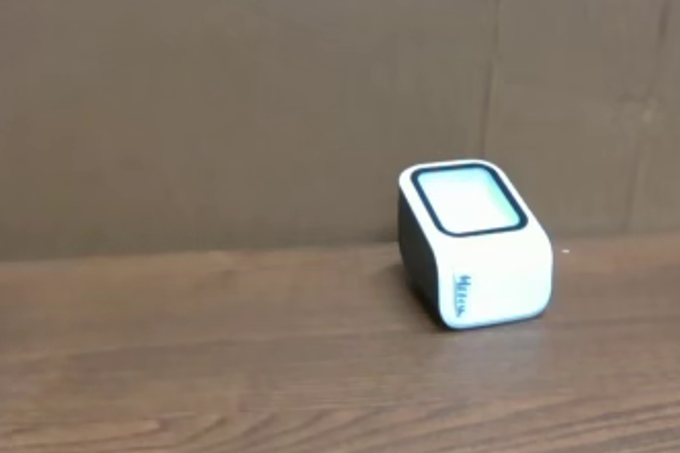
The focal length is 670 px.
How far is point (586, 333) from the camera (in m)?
0.479
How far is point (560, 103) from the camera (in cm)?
58.3
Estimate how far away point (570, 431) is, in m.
0.383
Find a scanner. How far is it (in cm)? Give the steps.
Location: (474, 244)
Opposite edges: (402, 254), (543, 230)
Size in pixels = √((543 − 402)² + (254 − 230)²) = 143 px
True size ≈ 10.7 cm
Distance = focal length × true size / size in pixels = 670 × 10.7 / 143 = 50.1 cm
